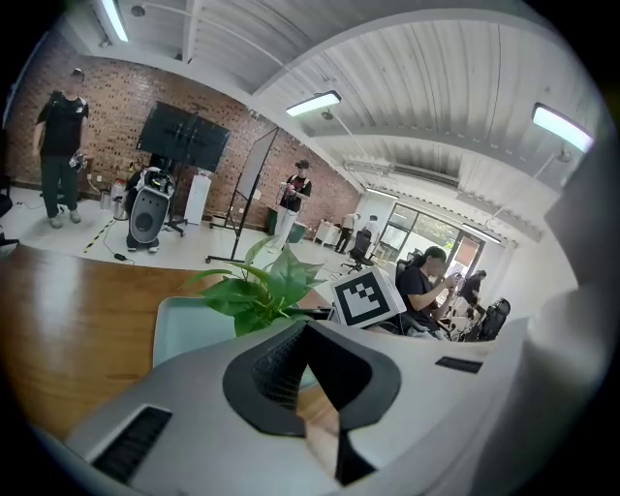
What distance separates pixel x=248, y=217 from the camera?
approx. 3.26 m

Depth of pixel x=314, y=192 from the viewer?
approx. 4.22 m

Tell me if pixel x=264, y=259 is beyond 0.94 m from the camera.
yes

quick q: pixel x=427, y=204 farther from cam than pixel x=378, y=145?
yes

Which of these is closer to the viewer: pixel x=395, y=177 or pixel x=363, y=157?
pixel x=395, y=177

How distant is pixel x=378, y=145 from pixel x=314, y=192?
approx. 2.13 m

